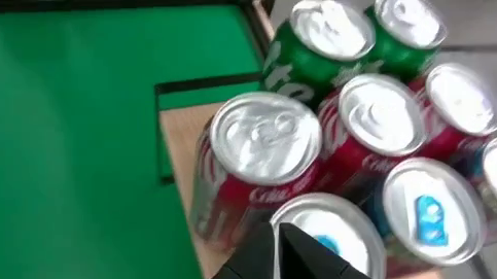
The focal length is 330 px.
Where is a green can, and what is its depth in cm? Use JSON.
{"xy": [406, 20], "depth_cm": 22.7}
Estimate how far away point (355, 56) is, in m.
0.20
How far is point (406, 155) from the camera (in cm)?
18.1
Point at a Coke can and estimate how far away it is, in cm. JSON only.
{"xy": [369, 114], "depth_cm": 18.7}
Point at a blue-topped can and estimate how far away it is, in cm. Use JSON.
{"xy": [422, 209], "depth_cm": 15.3}
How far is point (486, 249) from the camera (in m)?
1.53
